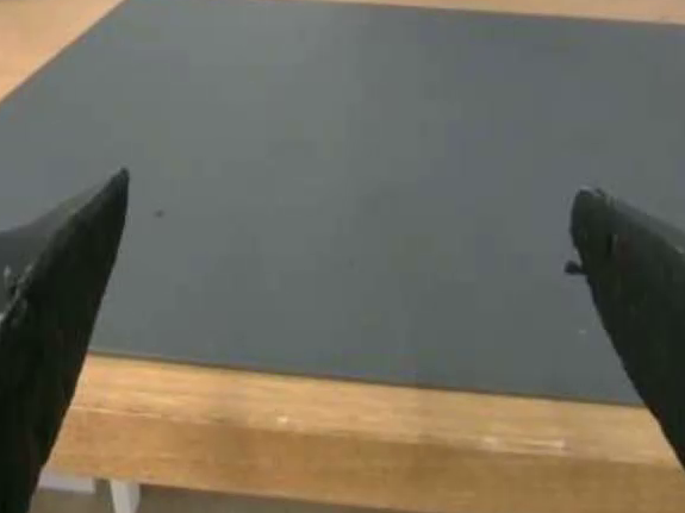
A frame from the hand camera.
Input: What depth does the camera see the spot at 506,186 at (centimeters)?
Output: 29
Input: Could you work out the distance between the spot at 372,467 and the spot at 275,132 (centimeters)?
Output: 17
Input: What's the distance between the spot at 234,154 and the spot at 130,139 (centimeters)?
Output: 5
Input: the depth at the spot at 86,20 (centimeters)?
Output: 44
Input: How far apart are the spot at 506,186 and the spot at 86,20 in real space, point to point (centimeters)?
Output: 34
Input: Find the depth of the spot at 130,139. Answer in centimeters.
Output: 29
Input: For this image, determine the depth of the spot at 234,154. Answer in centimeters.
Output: 29
